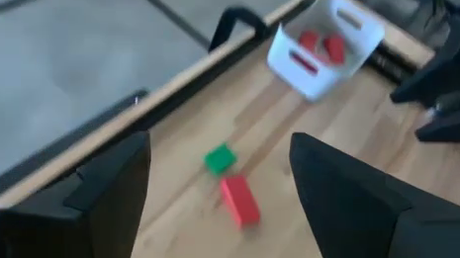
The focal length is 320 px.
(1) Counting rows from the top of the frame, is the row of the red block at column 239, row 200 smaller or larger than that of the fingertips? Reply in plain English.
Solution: The row number is larger for the red block at column 239, row 200.
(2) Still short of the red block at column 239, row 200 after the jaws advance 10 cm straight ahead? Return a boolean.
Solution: True
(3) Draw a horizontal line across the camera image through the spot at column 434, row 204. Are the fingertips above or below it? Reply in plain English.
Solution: The fingertips appear above the spot at column 434, row 204 in the camera image.
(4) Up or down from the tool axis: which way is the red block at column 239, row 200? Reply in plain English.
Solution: In the gripper's own frame, the vertical direction toward the red block at column 239, row 200 is down.
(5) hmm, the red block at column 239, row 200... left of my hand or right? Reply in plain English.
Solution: For alignment with the red block at column 239, row 200, the direction of travel is right.
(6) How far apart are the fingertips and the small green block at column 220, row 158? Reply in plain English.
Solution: Distance from the claw tips to the small green block at column 220, row 158 is estimated at 0.330 m.
